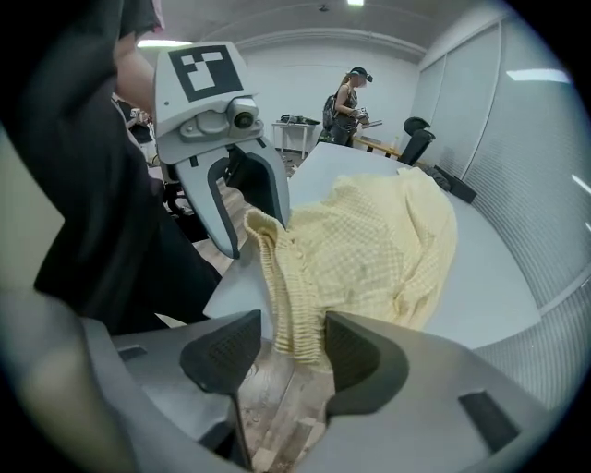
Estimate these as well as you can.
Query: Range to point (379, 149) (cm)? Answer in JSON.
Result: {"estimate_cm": 121.2}
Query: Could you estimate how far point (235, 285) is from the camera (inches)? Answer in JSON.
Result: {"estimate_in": 5.8}
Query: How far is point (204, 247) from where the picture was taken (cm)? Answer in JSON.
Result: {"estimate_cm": 113.3}
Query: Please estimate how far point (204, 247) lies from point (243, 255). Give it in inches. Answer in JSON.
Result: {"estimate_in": 48.3}
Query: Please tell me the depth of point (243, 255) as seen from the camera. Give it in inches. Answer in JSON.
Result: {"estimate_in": 6.8}
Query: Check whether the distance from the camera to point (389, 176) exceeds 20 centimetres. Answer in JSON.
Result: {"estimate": true}
